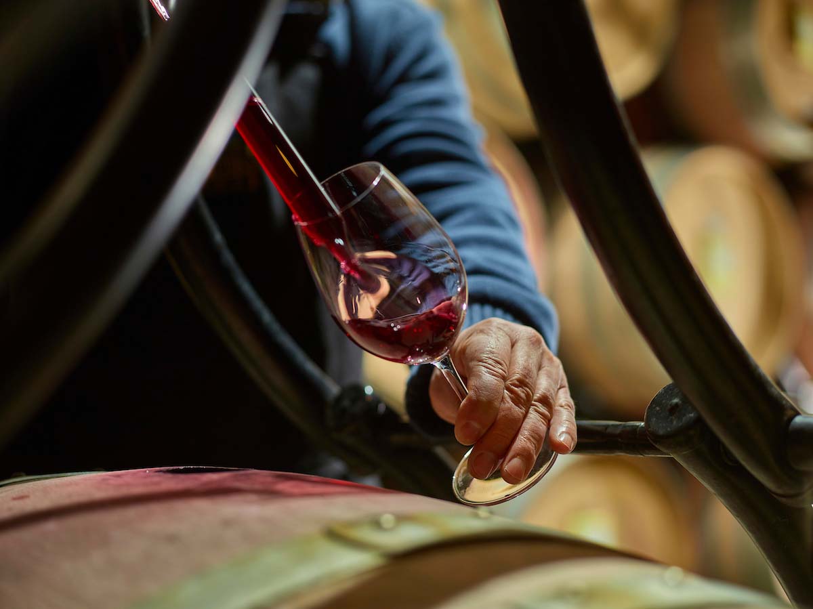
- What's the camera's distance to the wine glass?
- 693mm.
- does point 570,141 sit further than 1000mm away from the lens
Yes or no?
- No.
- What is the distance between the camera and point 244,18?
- 485mm.
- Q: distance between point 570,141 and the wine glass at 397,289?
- 177mm.
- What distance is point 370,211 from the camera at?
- 696mm.
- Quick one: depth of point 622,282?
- 561mm.
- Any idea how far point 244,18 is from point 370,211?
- 223mm.
